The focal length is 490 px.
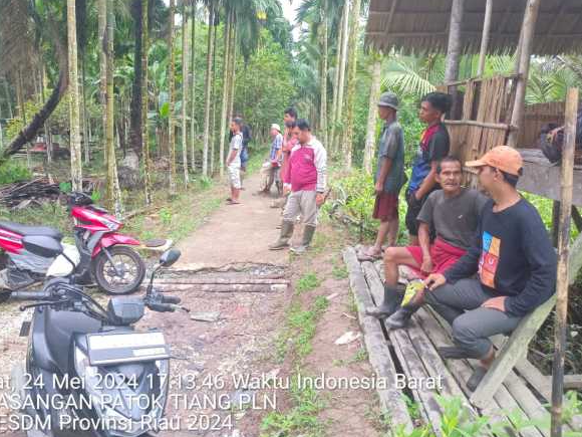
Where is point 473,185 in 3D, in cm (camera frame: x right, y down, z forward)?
(160, -29, 438)

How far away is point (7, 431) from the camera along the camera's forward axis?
3379 millimetres

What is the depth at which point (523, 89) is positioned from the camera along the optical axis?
3875mm

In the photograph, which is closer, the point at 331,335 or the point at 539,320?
the point at 539,320

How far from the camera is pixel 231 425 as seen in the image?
3.55m

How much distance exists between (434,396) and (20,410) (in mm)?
2463

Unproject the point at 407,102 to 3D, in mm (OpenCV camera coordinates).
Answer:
(4391, -4342, 18570)

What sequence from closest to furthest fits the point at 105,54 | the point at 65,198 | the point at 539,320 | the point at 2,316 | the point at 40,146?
1. the point at 539,320
2. the point at 2,316
3. the point at 105,54
4. the point at 65,198
5. the point at 40,146

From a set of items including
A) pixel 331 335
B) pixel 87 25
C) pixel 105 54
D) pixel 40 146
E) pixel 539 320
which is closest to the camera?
pixel 539 320

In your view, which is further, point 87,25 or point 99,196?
point 87,25

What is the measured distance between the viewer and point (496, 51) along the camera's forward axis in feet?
21.3

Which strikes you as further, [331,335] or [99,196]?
[99,196]

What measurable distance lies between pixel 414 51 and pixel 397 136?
76.4 inches

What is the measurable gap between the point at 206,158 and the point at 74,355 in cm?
1306

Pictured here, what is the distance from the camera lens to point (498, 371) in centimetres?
295

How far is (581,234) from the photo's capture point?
9.80ft

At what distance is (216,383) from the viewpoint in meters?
4.06

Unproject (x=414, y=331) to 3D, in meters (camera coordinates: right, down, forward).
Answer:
(0.98, 0.89, 3.96)

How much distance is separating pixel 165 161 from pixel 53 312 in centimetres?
1826

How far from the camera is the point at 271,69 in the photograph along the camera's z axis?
22778 millimetres

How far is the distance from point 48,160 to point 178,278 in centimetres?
1536

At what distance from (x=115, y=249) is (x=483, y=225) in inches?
163

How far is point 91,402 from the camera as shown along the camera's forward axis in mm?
2105
